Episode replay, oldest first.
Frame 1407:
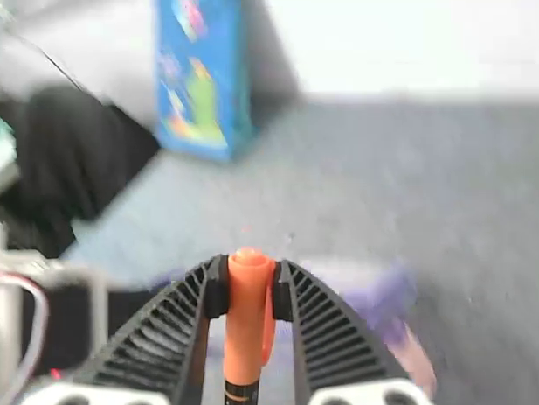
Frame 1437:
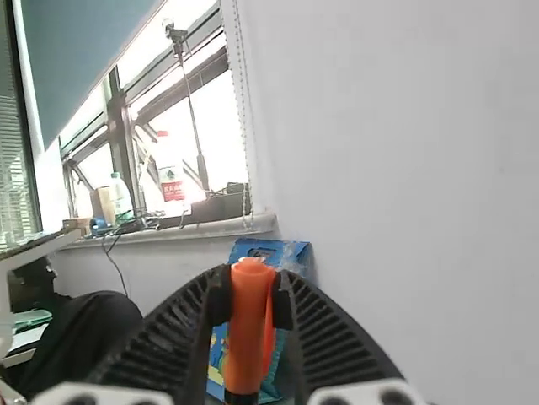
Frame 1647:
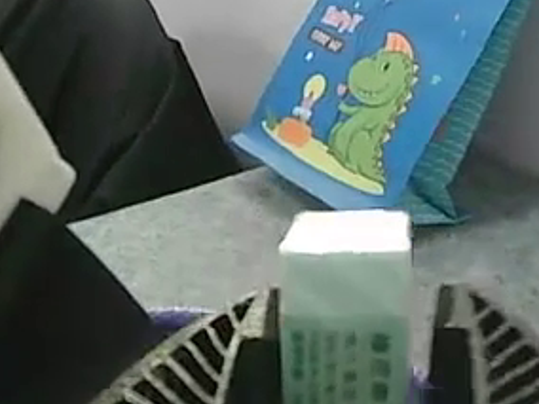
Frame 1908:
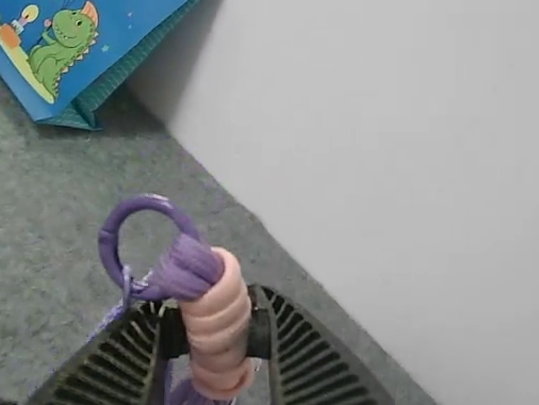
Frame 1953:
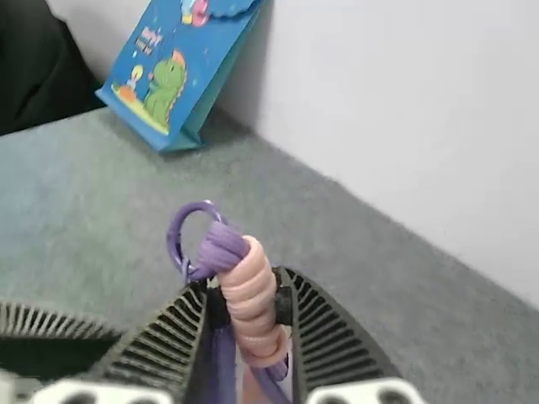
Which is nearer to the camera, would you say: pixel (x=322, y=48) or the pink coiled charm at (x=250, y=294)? pink coiled charm at (x=250, y=294)
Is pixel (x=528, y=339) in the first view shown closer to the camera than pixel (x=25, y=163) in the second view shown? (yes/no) yes
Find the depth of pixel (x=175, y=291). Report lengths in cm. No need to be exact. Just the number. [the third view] 53
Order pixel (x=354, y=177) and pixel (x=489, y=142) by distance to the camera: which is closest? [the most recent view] pixel (x=489, y=142)
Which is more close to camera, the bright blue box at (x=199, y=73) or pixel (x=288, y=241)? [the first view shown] pixel (x=288, y=241)
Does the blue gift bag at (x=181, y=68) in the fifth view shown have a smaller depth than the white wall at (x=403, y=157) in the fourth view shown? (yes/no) no
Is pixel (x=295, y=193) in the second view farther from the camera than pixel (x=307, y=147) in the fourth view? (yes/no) yes
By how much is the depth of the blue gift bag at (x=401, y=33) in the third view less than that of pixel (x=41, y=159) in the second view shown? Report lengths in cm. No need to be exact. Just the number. 179
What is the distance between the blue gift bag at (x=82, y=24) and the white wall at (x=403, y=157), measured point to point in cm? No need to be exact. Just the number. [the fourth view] 37
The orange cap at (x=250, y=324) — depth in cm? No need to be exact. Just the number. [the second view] 13
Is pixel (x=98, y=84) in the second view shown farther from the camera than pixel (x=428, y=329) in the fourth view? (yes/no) yes
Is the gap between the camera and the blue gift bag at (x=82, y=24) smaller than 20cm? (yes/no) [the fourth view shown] no
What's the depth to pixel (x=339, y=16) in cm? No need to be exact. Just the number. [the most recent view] 47
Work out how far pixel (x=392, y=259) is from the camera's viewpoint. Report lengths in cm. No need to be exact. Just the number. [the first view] 38
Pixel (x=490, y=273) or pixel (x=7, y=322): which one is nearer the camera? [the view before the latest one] pixel (x=7, y=322)
